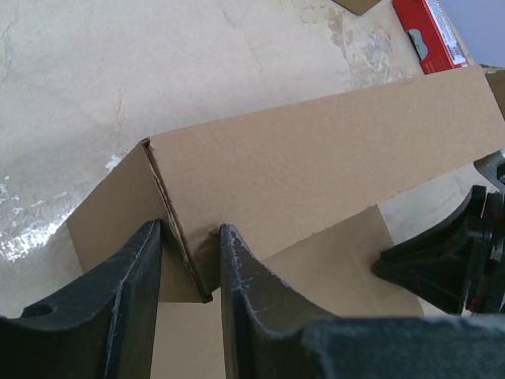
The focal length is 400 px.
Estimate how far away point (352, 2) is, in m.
0.52
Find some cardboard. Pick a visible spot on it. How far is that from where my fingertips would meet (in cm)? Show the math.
Where the fingertips would meet: at (189, 231), depth ≈ 14.8 cm
Cardboard: at (282, 173), depth ≈ 16.8 cm
Ahead = object depth − fingertip depth = 16.8 − 14.8 = 2.0 cm
Right of the fingertips ≈ 3.8 cm
Down from the fingertips ≈ -2.1 cm
Total distance = √(ahead² + right² + down²) = √(2.0² + 3.8² + (-2.1)²) = 4.8 cm
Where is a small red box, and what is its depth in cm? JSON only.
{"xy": [424, 20], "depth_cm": 55.1}
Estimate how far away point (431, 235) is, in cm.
36.5
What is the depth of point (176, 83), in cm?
37.0
